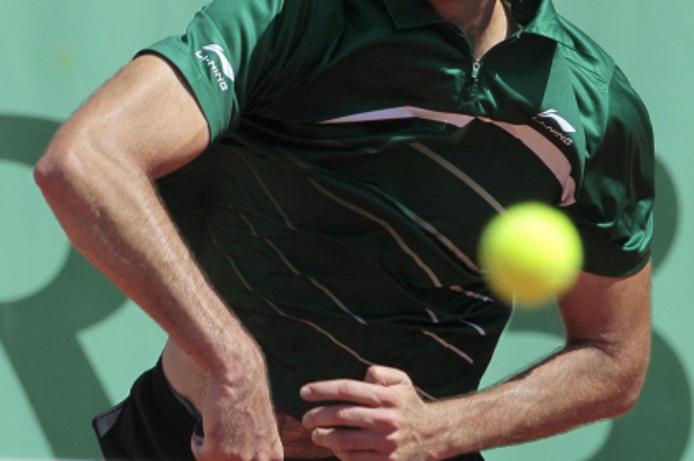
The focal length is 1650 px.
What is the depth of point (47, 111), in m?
1.241
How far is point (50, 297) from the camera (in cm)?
124.3
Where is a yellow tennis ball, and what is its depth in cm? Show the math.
Position in the image: (530, 254)
Edges: (495, 294), (565, 215)
Size in pixels = √((565 − 495)² + (294 − 215)²) = 106 px
Actual size ≈ 6.7 cm
Distance = focal length × actual size ÷ size in pixels = 1650 × 6.7 ÷ 106 = 104.3 cm
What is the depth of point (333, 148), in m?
0.951
